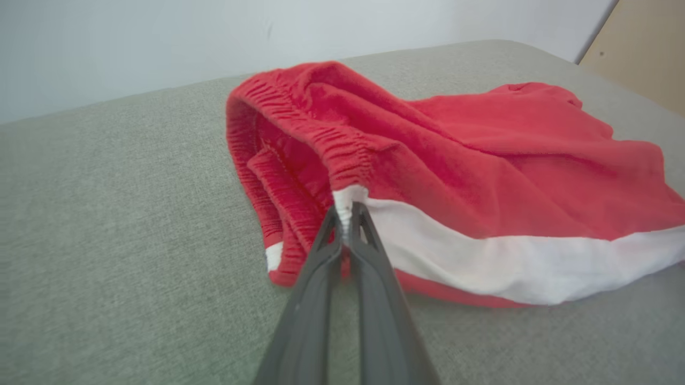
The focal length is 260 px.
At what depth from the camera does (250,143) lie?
0.495 ft

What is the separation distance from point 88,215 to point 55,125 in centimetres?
12.8

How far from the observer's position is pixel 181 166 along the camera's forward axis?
0.578ft

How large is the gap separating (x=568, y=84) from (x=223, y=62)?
1.786ft

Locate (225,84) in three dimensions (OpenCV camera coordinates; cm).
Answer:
(-12.5, -12.6, 27.1)

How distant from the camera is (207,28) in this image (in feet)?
1.253

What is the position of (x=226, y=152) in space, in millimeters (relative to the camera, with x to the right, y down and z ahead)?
(-86, -38, 189)

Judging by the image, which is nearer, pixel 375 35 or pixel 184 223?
pixel 184 223

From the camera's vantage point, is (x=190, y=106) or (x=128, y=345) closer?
(x=128, y=345)

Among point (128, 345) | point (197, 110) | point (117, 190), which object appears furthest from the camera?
point (197, 110)

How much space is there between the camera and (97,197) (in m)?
0.153

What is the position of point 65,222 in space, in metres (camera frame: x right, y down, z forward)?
(-0.159, 0.010, 0.140)

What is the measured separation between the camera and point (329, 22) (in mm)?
462

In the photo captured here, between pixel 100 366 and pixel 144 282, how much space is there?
0.123 ft

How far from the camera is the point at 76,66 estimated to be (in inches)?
12.99

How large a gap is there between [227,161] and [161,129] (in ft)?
0.246

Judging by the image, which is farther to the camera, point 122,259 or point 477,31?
point 477,31

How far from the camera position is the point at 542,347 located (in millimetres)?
133

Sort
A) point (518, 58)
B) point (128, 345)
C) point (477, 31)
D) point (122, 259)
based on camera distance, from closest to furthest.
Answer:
point (128, 345) → point (122, 259) → point (518, 58) → point (477, 31)

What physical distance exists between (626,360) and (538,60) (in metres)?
0.522

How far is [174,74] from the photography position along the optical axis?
0.397m

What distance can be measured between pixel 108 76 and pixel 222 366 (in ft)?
1.502

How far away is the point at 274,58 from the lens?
45.6 centimetres
